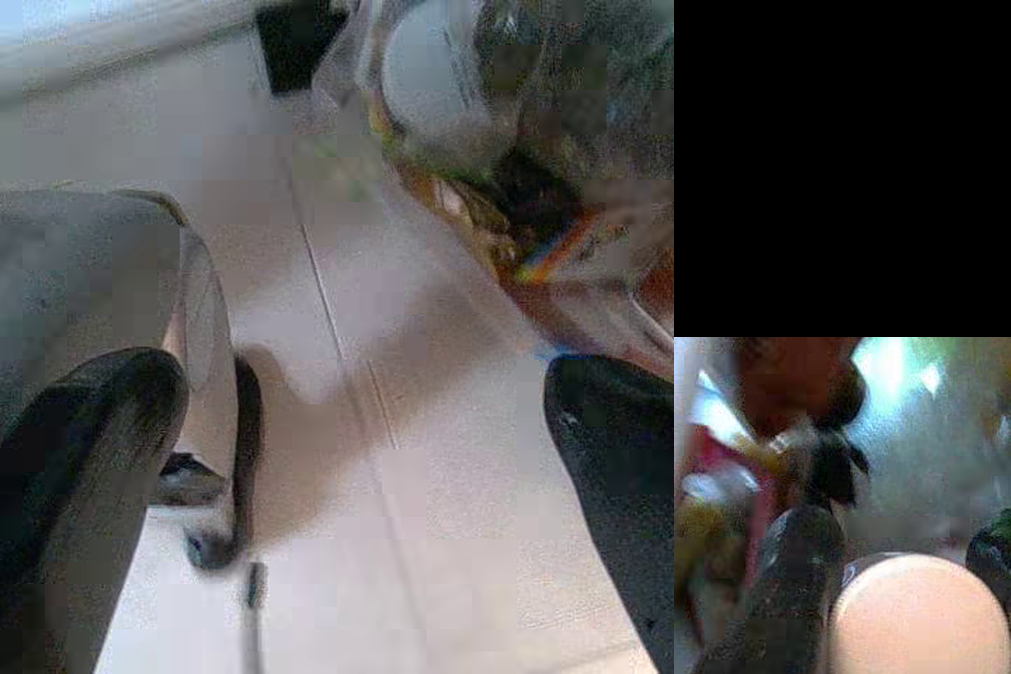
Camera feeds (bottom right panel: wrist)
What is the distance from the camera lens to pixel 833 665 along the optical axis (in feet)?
0.236

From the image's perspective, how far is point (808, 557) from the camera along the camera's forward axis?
0.080m

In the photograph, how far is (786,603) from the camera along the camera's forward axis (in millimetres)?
69

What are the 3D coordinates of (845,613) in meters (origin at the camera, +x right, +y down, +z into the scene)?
(0.001, 0.015, 0.074)

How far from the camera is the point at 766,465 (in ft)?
1.656

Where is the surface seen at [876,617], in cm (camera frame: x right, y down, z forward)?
(0.5, 1.6, 7.3)

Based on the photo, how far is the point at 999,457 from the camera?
0.368m

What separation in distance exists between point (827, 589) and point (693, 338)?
9.7cm

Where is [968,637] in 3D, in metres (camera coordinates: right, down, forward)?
(0.018, 0.018, 0.072)

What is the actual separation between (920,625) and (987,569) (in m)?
0.019

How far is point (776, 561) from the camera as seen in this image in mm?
79

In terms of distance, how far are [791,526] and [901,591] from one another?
0.024 m

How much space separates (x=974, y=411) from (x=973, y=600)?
33.8 cm

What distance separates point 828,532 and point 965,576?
0.082 ft

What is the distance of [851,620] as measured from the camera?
73 mm

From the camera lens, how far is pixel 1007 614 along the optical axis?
0.246 feet

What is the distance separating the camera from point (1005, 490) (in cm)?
36.1
